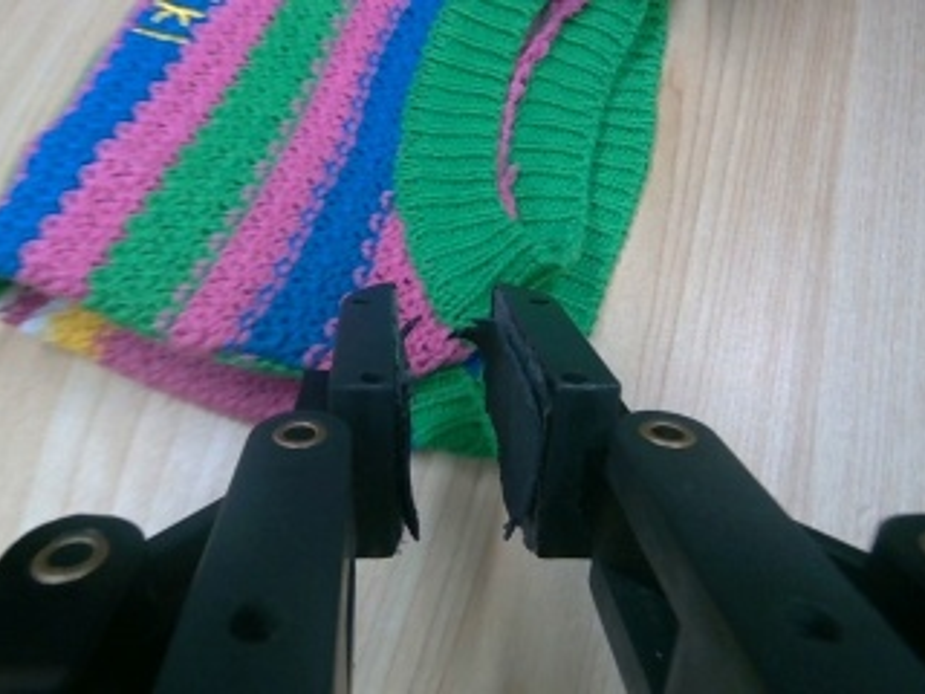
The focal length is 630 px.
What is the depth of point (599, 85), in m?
0.150
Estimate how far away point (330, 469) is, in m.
0.068
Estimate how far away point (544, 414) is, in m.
0.075
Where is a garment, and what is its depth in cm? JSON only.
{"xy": [302, 151], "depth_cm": 14.3}
